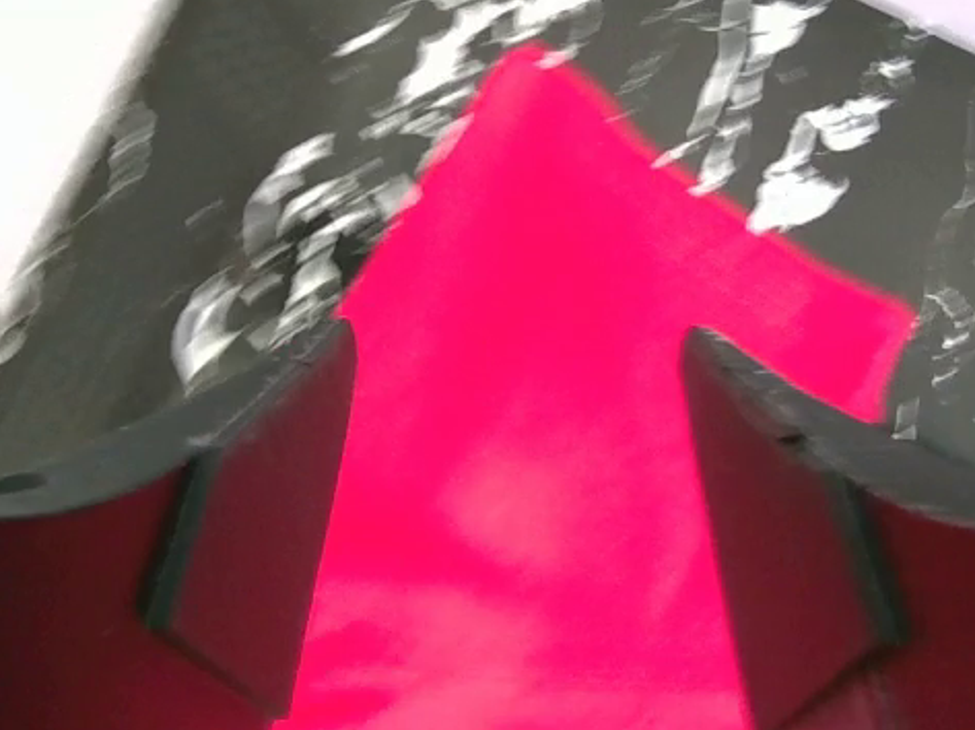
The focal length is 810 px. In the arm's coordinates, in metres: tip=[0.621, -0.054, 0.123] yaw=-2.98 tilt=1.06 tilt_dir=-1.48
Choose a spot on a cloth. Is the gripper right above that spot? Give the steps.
Cloth: pixel (516, 582)
Where the gripper would land: (471, 371)
Gap right in the image ≈ 0.015 m
Gap up in the image ≈ -0.063 m
Image right, in the arm's axes = (cos(yaw), sin(yaw)) = (cos(-2.98), sin(-2.98)) = (-0.987, -0.161)
Image up, in the arm's axes = (-sin(yaw), cos(yaw)) = (0.161, -0.987)
Move = gap right × image right + gap up × image up = 0.015 × (-0.987, -0.161) + (-0.063) × (0.161, -0.987) = (-0.025, 0.060) m
Goal = tip + move = (0.621, -0.054) + (-0.025, 0.060) = (0.596, 0.006) m
Distance to move = √((-0.025)² + 0.060²) = 0.065 m
Lined up (within 0.02 m)? 0.065 ≥ 0.02, so no
